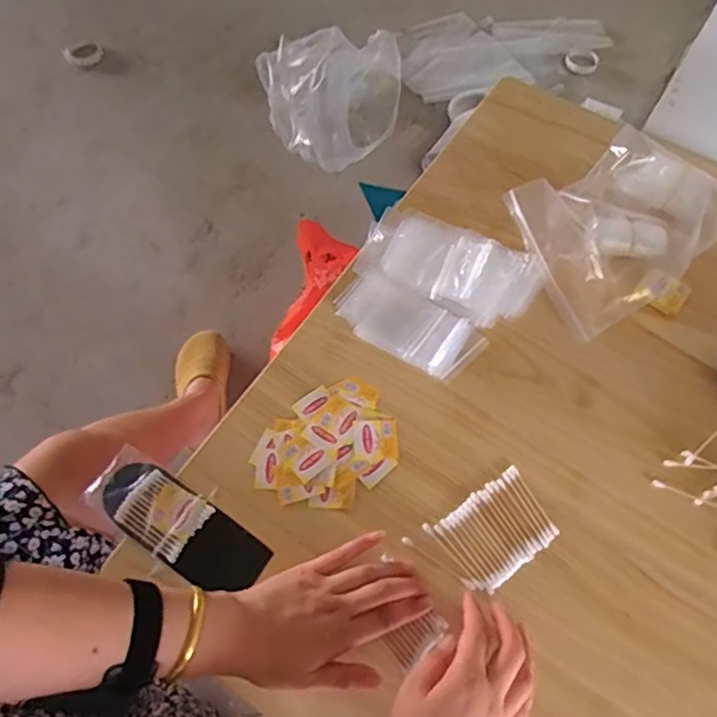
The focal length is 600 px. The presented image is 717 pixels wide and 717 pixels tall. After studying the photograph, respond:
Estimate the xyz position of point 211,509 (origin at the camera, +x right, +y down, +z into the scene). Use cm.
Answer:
(-13.5, 14.0, 54.9)

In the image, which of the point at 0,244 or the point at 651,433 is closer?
the point at 651,433

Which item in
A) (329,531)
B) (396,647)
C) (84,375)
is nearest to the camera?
(396,647)

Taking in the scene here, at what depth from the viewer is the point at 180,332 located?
3.939 feet

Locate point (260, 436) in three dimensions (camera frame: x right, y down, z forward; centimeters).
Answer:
(-9.6, 7.6, 58.2)

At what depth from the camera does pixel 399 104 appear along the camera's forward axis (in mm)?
1430

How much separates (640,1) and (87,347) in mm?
1757

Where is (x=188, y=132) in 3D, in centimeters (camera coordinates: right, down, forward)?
(-40.7, -54.1, 142.6)

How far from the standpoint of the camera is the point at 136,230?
126.5cm

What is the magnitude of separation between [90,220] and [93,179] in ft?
0.358

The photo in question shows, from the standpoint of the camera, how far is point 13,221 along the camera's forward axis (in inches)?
48.52

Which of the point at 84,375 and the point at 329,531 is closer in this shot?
the point at 329,531

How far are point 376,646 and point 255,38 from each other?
1432mm

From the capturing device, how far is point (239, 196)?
1.354m

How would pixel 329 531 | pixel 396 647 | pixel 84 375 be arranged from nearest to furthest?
1. pixel 396 647
2. pixel 329 531
3. pixel 84 375

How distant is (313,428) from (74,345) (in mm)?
760

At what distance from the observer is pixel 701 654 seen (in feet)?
1.642

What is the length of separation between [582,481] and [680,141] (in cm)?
46.6

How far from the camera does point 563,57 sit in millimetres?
1580

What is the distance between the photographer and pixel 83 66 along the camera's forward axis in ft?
4.825

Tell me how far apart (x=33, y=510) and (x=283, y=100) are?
1.082 m

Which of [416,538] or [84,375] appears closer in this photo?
[416,538]

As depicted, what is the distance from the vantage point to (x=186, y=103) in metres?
1.455
